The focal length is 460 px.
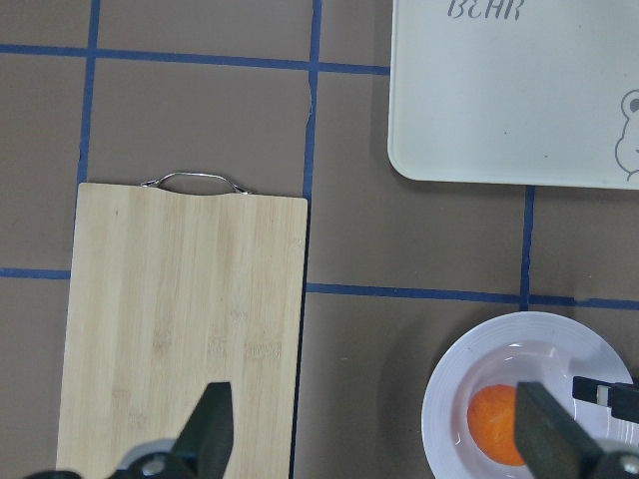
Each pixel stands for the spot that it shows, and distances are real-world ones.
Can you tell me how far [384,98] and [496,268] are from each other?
8.68 inches

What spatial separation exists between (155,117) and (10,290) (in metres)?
0.242

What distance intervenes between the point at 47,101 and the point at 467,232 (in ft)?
1.557

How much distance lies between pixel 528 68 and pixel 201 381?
1.587ft

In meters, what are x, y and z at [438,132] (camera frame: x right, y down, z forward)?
(0.126, -0.118, 0.498)

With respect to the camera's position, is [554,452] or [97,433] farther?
[97,433]

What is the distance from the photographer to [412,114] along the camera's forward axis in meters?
0.499

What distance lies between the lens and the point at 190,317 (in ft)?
1.578

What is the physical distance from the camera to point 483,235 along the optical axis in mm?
500

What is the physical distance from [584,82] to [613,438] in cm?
37.7

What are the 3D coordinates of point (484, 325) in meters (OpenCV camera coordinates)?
(0.163, 0.085, 0.464)

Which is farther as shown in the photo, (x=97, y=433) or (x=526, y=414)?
(x=97, y=433)

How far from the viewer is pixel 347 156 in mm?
500

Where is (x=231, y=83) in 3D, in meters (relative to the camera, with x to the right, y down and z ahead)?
(-0.098, -0.171, 0.501)

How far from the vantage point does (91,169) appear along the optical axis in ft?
1.628

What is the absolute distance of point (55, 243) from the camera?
19.45 inches

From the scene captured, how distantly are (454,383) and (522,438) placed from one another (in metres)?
0.346

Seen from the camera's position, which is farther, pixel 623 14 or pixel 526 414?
pixel 623 14

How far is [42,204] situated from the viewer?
0.495m

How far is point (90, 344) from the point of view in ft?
1.575

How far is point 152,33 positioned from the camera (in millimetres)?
501
